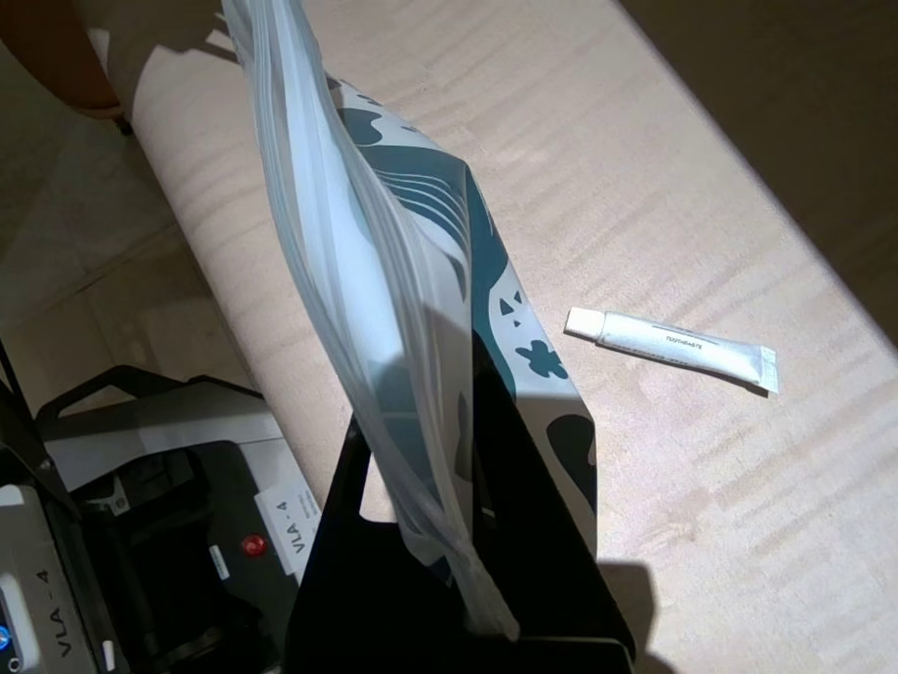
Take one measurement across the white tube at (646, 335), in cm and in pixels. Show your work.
Real size ≈ 7.5 cm
Endpoints: (569, 314), (776, 371)
Size in the image = √((776 − 569)² + (371 − 314)²) = 215 px
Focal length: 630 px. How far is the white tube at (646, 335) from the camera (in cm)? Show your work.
Distance = focal length × real size / size in the image = 630 × 7.5 / 215 = 22.0 cm
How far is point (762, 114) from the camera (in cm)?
24.8
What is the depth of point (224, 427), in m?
0.80
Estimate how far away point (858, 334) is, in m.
0.23
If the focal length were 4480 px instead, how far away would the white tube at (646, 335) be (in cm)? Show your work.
Distance = focal length × real size / size in the image = 4480 × 7.5 / 215 = 156.3 cm
